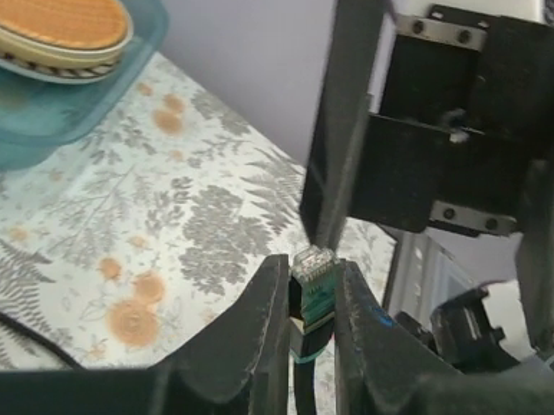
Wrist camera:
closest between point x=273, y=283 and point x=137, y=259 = point x=273, y=283
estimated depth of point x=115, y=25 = 25.2 in
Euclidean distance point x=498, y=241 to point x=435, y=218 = 24.9 in
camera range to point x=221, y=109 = 30.3 in
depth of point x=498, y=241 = 32.7 in
